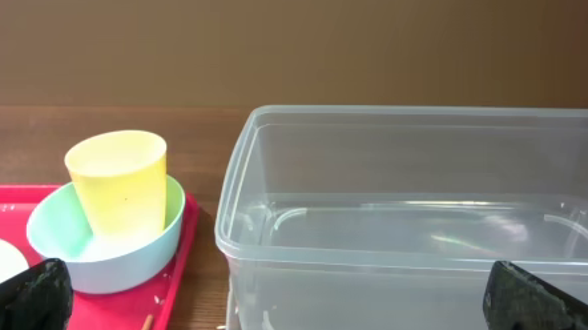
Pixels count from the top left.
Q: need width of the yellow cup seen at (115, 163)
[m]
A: 0.065 meters
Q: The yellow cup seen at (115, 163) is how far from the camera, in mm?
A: 336 millimeters
